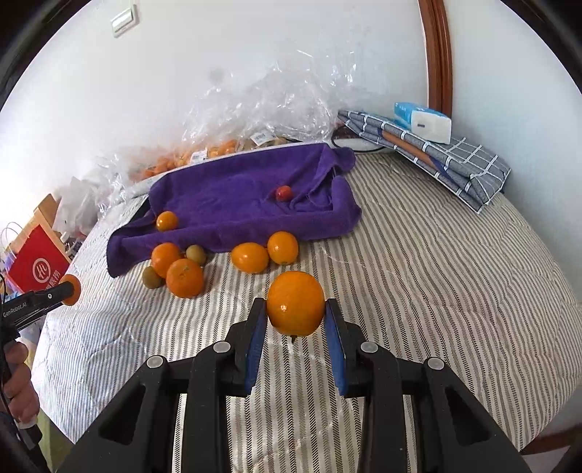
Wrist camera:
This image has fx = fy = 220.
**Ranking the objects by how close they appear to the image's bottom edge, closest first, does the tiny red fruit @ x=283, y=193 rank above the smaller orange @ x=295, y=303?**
no

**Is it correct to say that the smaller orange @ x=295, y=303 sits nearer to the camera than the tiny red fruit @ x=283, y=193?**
yes

